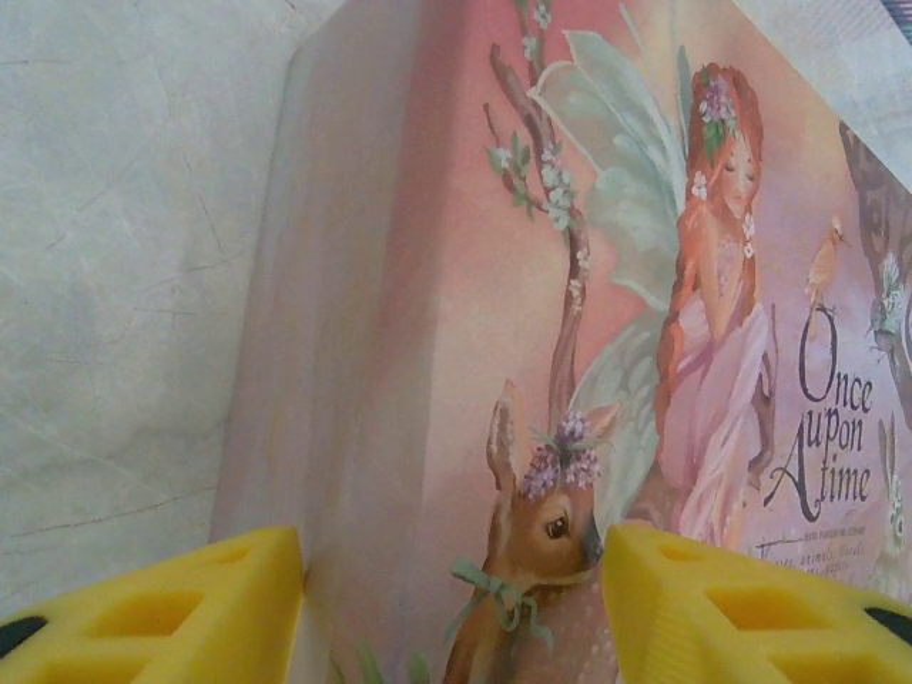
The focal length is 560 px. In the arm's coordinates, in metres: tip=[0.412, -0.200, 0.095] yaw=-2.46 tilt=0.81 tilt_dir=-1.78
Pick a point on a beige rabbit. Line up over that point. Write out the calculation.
Beige rabbit: at (888, 580)
Going straight down, the gripper lands at: (452, 555)
Gap right in the image ≈ 0.182 m
Gap up in the image ≈ -0.047 m
Image right, in the arm's axes = (cos(yaw), sin(yaw)) = (cos(-2.46), sin(-2.46)) = (-0.777, -0.630)
Image up, in the arm's axes = (-sin(yaw), cos(yaw)) = (0.630, -0.777)
Move = gap right · image right + gap up · image up = 0.182 · (-0.777, -0.630) + (-0.047) · (0.630, -0.777) = (-0.171, -0.078) m
New position = tip + move = (0.412, -0.200) + (-0.171, -0.078) = (0.241, -0.278) m
Distance to move = √((-0.171)² + (-0.078)²) = 0.188 m
Lined up already (within 0.02 m)? 0.188 ≥ 0.02, so no
